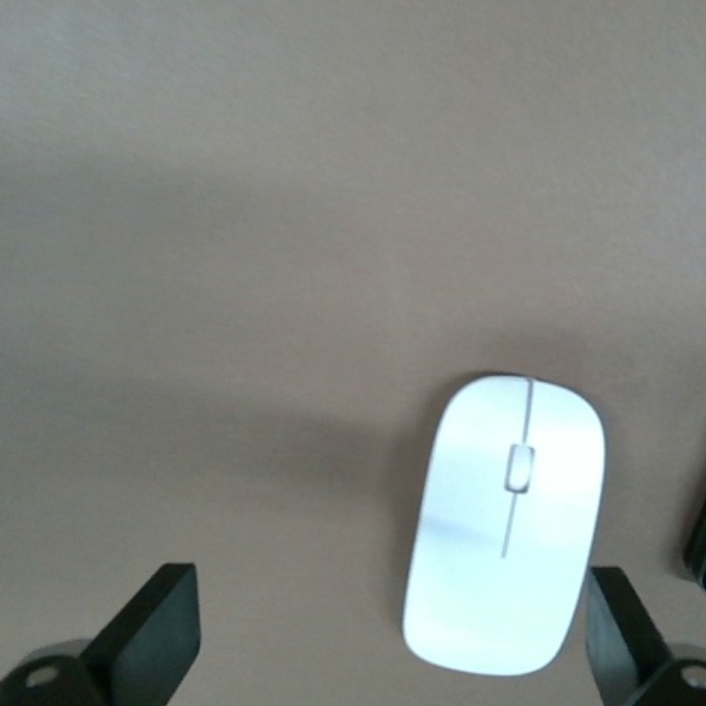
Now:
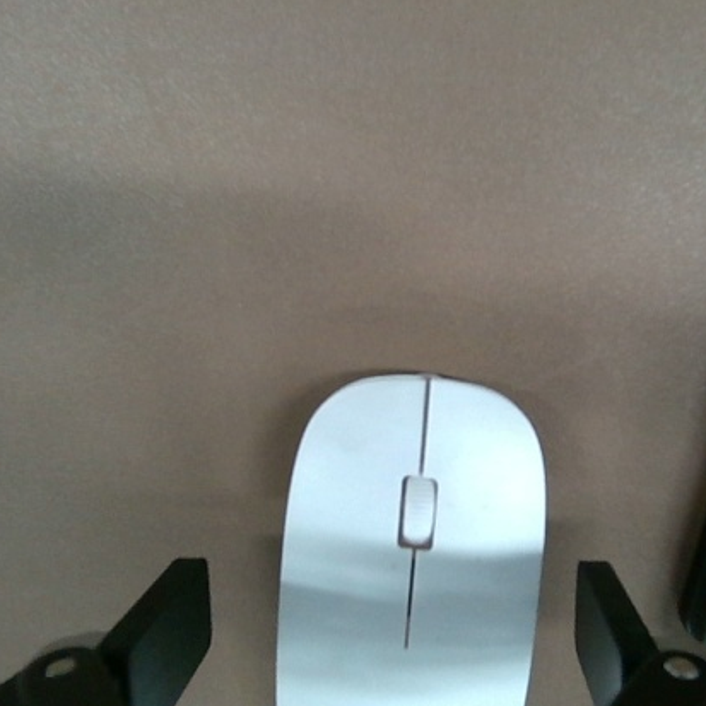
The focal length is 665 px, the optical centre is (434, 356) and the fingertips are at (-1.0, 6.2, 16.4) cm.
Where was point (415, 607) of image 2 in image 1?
[511, 534]
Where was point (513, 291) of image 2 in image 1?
[591, 324]
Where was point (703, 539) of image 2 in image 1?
[704, 506]
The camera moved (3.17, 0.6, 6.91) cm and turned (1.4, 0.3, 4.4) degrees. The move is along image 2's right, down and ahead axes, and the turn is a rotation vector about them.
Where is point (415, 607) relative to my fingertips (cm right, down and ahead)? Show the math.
Match in image 1: (511, 534)
Lens distortion: small
Corrected for the turn = (511, 534) rotated by (-1.4, -0.3, -4.4) degrees = (522, 545)
Shift in x = 522 - 415 = 107 px
Pixels from centre = 522 - 434 = 88 px
Depth = (focal length × move right - pixels from centre × move ahead) / shift = (665 × 3.17 - 88 × 6.91) / 107 = (2108.05 - 608.08) / 107 = 1499.97 / 107 = 14.0 cm
Right of the camera = (x - centre x) × depth / focal length = (415 - 434) × 14.0 / 665 = -0.4 cm
Down from the camera = (y - centre y) × depth / focal length = (607 - 356) × 14.0 / 665 = 5.3 cm
From the fingertips = (right, down, depth) - fingertips = (-0.4, 5.3, 14.0) - (-1.0, 6.2, 16.4) = (0.6, -0.9, -2.4) cm
Between the fingers? maybe
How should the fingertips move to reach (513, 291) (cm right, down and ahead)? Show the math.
Match in image 1: (591, 324)
Lens distortion: small
Corrected for the turn = (591, 324) rotated by (-1.4, -0.3, -4.4) degrees = (585, 328)
Shift in x = 585 - 513 = 72 px
Pixels from centre = 585 - 434 = 151 px
Depth = (focal length × move right - pixels from centre × move ahead) / shift = (665 × 3.17 - 151 × 6.91) / 72 = (2108.05 - 1043.41) / 72 = 1064.64 / 72 = 14.8 cm
Right of the camera = (x - centre x) × depth / focal length = (513 - 434) × 14.8 / 665 = 1.8 cm
Down from the camera = (y - centre y) × depth / focal length = (291 - 356) × 14.8 / 665 = -1.4 cm
From the fingertips = (right, down, depth) - fingertips = (1.8, -1.4, 14.8) - (-1.0, 6.2, 16.4) = (2.8, -7.6, -1.6) cm
Between the fingers? no
